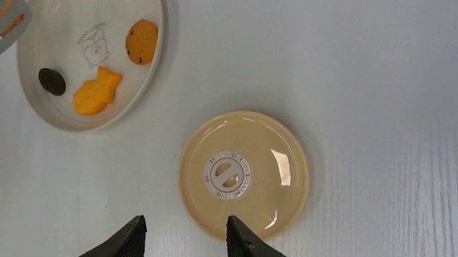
[request] Advance the TCP 90 millimetres along its approach direction: would it remain short of the food located at (140, 41)? Write 1 for yes and 0 for no.
[reply] 1
[request] Advance the TCP 70 millimetres along its approach direction: would it remain short of the tan lid located at (244, 170)? Write 1 for yes and 0 for no.
[reply] 1
[request] Advance the TCP 510 millimetres along its approach direction: would it remain short of the plate located at (86, 14)? Write 1 for yes and 0 for no.
[reply] 0
[request] Before grasping the tan lid located at (244, 170), does the gripper need to go left? Write 1 for yes and 0 for no.
[reply] 0
[request] left or right of the jaws: the plate located at (86, 14)
[reply] Left
[request] State the lateral offset of the food located at (140, 41) with respect to the gripper tips.
[reply] Left: 46 millimetres
